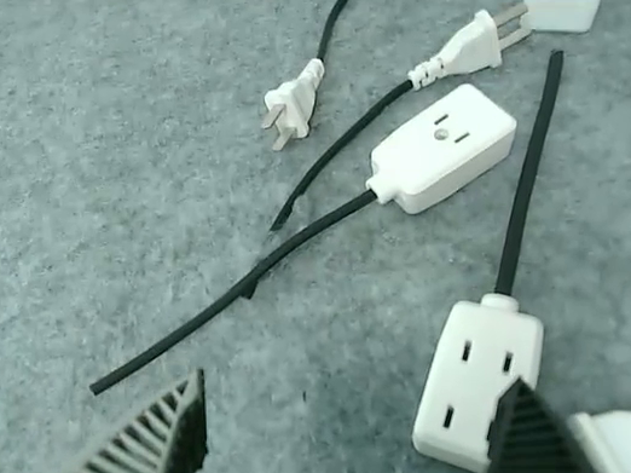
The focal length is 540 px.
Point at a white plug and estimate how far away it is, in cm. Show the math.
Location: (488, 345)
Edge pixels: (453, 463), (508, 297)
Size in pixels = sqrt((508 - 453)**2 + (463 - 297)**2) = 175 px
Physical size ~ 5.8 cm
Distance from the camera = focal length * physical size / size in pixels = 540 * 5.8 / 175 = 17.9 cm
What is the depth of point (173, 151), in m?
0.27
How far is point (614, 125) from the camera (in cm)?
21.6
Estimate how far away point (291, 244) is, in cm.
21.7
